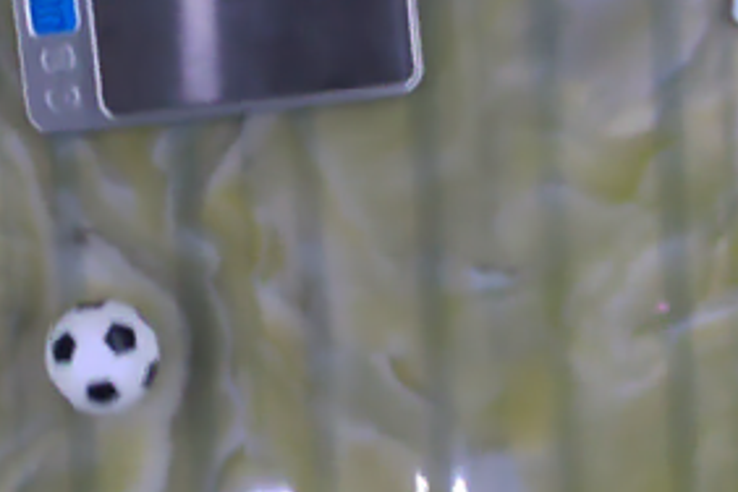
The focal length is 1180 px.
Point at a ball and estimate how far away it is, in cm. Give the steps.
Position in the image: (103, 341)
Opposite edges: (62, 316), (142, 396)
Size in the image = sqrt((142 - 62)^2 + (396 - 316)^2) = 113 px
Actual size ≈ 3.5 cm
Depth = focal length * actual size / size in the image = 1180 * 3.5 / 113 = 36.5 cm
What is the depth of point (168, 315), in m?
0.392
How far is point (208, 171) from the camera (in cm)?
39.0
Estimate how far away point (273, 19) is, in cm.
37.5
